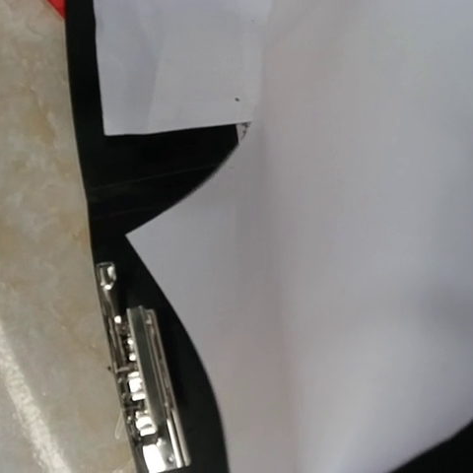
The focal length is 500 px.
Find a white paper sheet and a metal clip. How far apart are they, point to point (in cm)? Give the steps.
White paper sheet: at (180, 59), depth ≈ 33.7 cm
Metal clip: at (138, 360), depth ≈ 29.0 cm
Difference across the image ≈ 19.9 cm
Depth difference = 33.7 − 29.0 = 4.7 cm
Straight-line distance = √(difference across the image² + depth difference²) = √(19.9² + 4.7²) = 20.4 cm
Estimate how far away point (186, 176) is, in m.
0.328
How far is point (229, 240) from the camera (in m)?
0.321
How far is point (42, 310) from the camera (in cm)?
30.1
